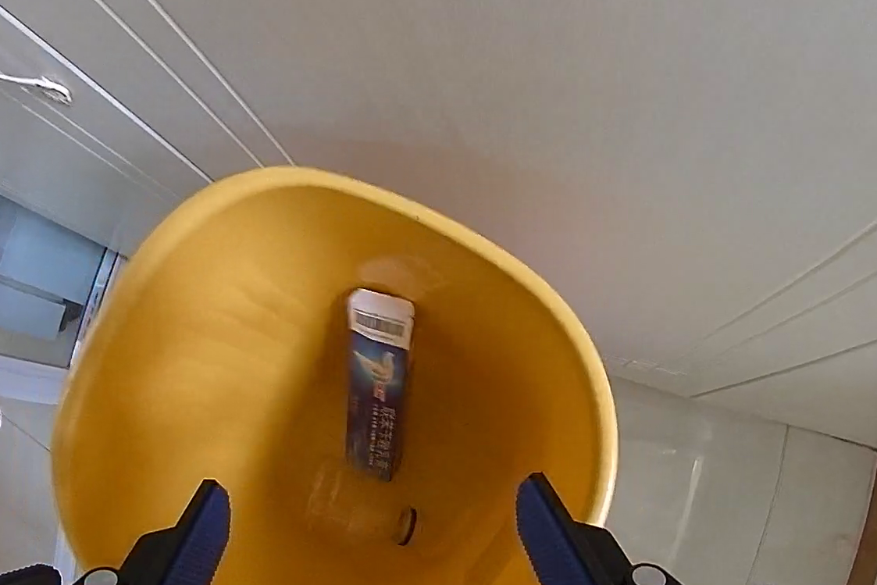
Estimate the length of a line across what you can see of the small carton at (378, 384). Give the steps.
True size ≈ 3.8 cm
Edges: (349, 384), (406, 385)
Apparent size = √((406 - 349)² + (385 - 384)²) = 57 px
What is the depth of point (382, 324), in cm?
27.5
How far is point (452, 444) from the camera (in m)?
0.326
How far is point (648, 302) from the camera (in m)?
0.268
